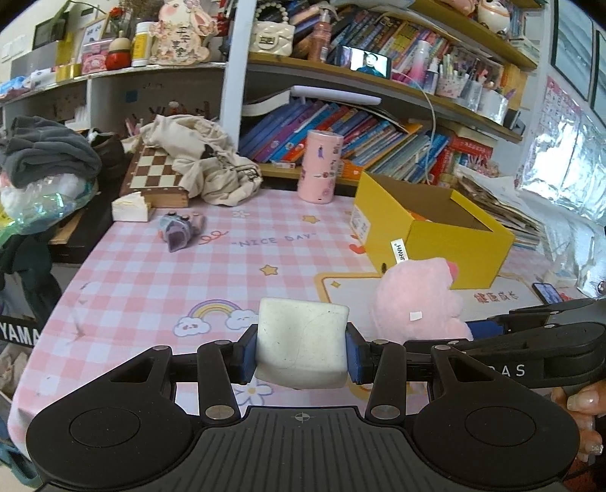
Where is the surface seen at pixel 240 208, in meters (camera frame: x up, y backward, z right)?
(0.109, -0.566, -0.130)

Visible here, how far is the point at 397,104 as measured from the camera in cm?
77.7

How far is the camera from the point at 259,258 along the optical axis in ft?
1.42

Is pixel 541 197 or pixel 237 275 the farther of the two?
pixel 541 197

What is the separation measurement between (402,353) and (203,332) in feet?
0.83

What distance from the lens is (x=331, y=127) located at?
705 mm

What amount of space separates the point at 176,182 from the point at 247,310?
32.9cm

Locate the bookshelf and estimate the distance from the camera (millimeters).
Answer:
(379, 140), 742 millimeters

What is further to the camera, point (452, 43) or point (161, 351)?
point (452, 43)

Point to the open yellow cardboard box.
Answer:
[447,242]

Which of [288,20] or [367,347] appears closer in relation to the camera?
[367,347]

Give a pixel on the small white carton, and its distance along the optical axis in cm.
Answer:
(131,206), 44.8 cm

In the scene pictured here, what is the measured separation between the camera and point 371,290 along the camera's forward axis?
16.01 inches

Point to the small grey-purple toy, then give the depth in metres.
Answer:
(178, 229), 0.398 metres

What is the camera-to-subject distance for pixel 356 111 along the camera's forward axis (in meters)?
0.69

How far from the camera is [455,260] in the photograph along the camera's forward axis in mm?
400

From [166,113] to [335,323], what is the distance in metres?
0.72

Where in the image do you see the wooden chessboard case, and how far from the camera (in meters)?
(155, 178), 0.498 meters

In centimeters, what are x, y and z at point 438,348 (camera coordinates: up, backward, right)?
(-3.1, -9.1, 4.9)

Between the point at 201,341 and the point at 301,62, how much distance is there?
611mm

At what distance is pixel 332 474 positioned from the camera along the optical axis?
0.04 m

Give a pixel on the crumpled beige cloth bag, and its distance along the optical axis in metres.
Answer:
[205, 163], 0.514 metres

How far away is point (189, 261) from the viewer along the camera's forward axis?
15.54 inches
